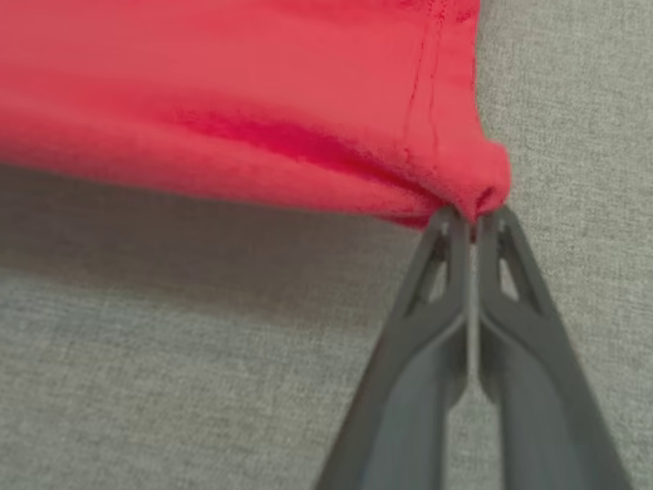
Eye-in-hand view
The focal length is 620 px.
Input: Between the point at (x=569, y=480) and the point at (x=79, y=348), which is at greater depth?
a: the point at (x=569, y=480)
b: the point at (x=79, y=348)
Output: b
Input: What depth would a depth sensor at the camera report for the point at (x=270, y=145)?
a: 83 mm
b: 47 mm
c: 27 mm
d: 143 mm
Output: d
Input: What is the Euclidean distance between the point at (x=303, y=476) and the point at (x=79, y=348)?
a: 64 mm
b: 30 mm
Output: a
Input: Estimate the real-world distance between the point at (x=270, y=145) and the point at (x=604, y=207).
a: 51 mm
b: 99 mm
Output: b
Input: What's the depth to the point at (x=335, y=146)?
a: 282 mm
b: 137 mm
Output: b
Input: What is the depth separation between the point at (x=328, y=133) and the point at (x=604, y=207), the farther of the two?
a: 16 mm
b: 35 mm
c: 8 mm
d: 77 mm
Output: b
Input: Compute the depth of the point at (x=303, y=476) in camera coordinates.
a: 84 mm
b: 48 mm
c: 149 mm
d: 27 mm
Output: c
